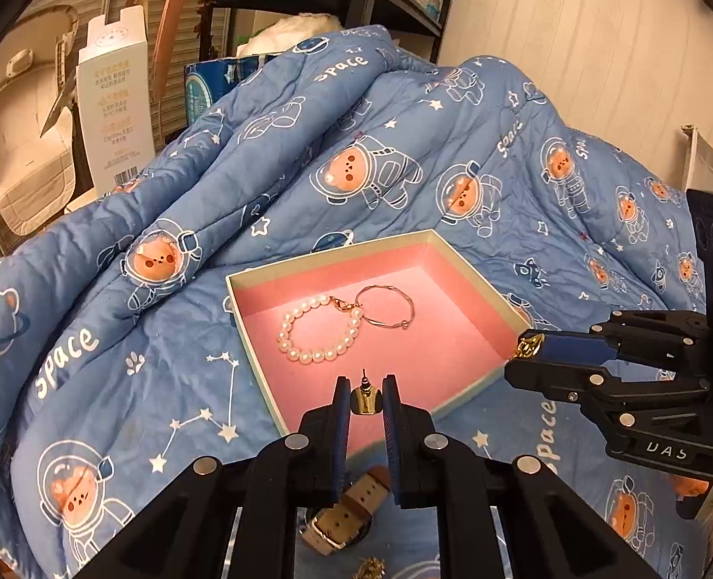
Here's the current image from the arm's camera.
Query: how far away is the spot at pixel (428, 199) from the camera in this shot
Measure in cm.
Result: It's 32.7cm away.
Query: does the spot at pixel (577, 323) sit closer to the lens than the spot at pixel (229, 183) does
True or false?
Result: false
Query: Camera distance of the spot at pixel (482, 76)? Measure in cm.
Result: Looks like 30.1cm.
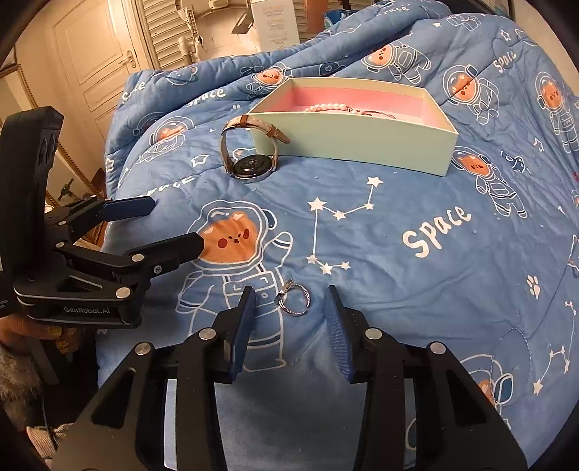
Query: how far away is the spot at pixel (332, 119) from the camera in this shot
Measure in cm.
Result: It's 17.2cm away.
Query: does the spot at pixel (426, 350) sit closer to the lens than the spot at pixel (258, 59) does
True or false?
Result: true
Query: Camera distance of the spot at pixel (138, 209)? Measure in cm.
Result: Looks like 17.4cm.
